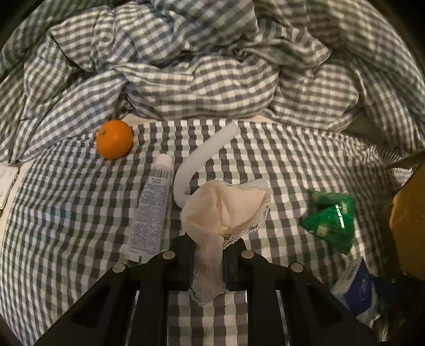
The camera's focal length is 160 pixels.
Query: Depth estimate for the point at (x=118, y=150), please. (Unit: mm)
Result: 189 mm.
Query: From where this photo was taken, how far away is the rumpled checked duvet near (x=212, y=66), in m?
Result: 0.200 m.
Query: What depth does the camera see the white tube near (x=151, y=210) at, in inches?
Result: 5.9 in.
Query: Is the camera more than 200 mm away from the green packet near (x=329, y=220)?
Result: No.
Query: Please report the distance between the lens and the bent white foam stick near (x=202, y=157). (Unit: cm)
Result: 19.4 cm.
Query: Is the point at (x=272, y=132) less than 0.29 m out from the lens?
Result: Yes.
